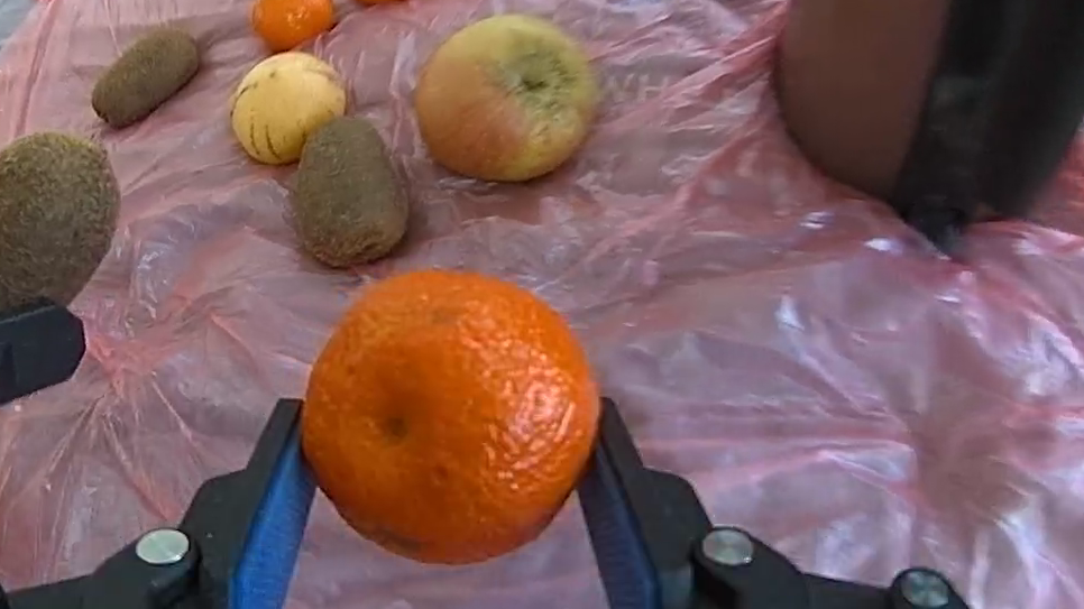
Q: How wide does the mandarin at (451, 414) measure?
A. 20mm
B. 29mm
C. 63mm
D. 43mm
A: D
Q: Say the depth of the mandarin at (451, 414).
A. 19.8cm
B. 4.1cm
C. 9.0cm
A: C
